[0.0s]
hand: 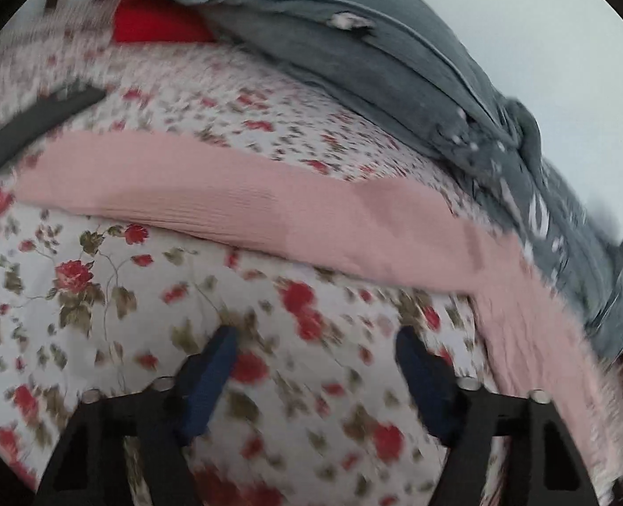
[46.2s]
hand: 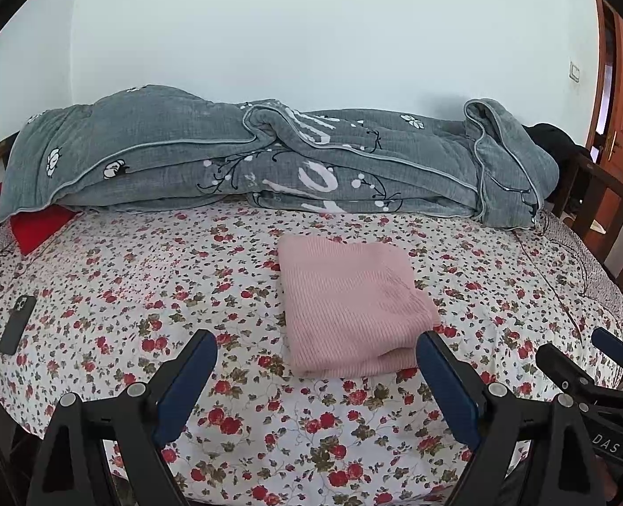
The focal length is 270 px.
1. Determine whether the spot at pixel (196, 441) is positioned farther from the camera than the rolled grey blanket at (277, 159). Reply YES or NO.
NO
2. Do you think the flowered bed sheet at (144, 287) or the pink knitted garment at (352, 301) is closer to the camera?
The pink knitted garment
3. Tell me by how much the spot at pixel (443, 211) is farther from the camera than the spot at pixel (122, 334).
343 mm
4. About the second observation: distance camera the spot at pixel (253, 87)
775 mm
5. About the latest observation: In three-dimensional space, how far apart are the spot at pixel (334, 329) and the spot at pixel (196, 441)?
215 mm
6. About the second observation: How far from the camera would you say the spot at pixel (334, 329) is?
295 mm
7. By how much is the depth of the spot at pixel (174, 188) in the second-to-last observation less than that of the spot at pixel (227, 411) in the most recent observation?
119 mm
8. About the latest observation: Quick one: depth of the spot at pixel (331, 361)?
278 mm
